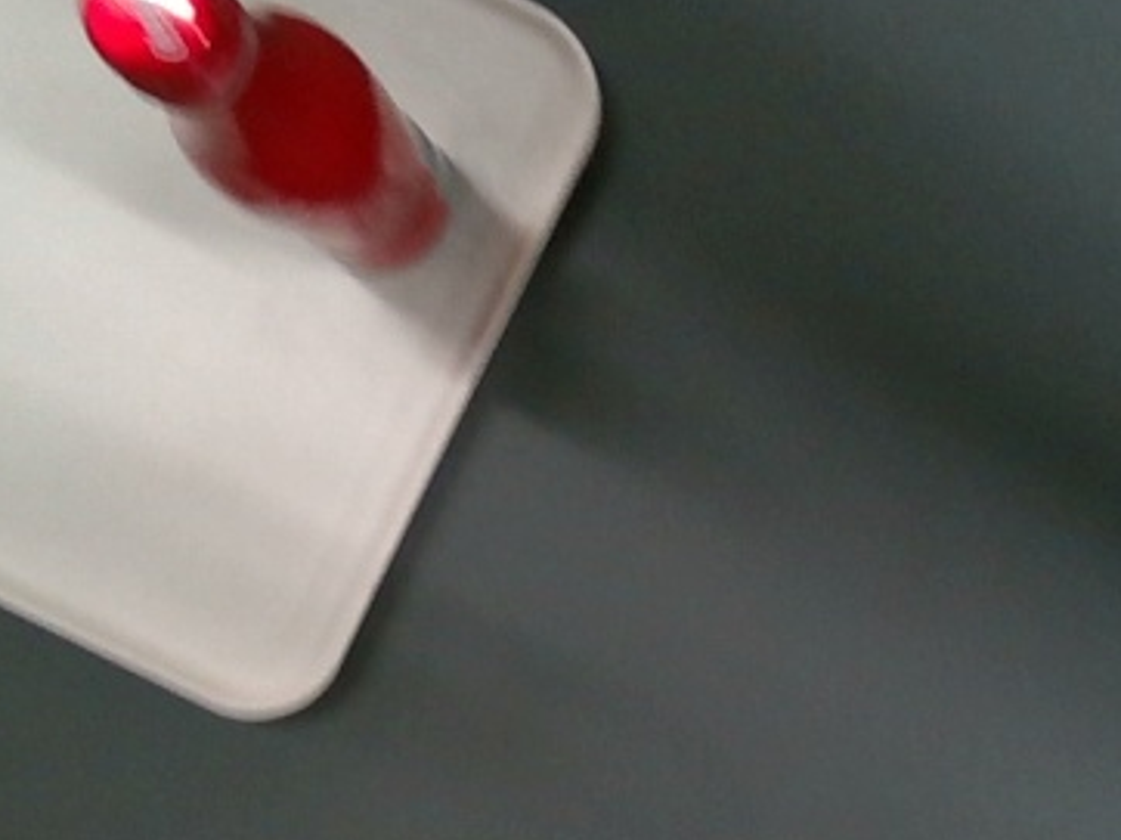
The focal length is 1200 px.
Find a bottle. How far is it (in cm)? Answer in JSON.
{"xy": [280, 113], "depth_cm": 27.5}
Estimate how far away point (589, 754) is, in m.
0.44
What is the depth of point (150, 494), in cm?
42.4
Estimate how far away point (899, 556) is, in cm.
43.1
